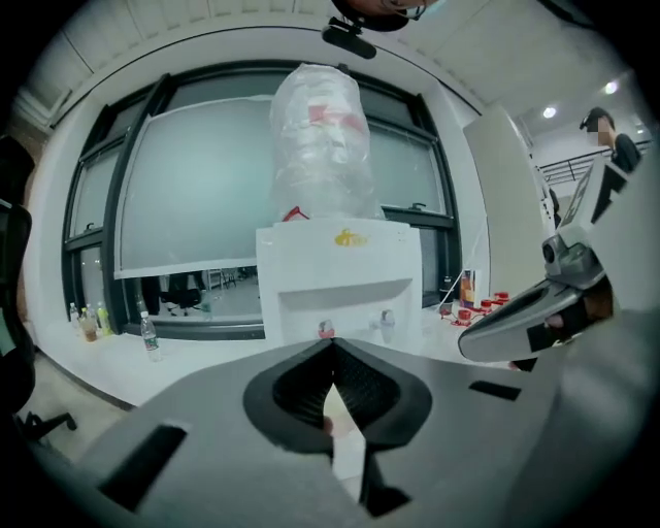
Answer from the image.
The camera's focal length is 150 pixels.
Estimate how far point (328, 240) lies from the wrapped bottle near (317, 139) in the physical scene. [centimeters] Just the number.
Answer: 21.4
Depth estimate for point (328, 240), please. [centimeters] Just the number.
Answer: 22.8
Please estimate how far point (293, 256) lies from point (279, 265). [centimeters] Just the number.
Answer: 2.3
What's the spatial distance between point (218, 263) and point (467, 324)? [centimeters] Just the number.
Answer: 126.2
